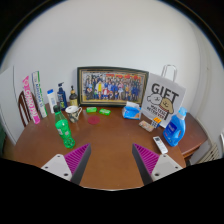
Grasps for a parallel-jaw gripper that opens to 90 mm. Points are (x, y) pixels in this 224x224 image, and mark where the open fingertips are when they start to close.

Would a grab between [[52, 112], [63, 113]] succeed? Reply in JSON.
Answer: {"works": true}

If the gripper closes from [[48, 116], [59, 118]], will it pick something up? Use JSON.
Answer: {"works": false, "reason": "misses"}

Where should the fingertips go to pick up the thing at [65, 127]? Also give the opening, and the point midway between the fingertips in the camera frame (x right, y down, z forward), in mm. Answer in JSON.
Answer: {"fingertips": [[51, 114], [63, 114]], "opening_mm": 62, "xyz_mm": [-220, 11, 300]}

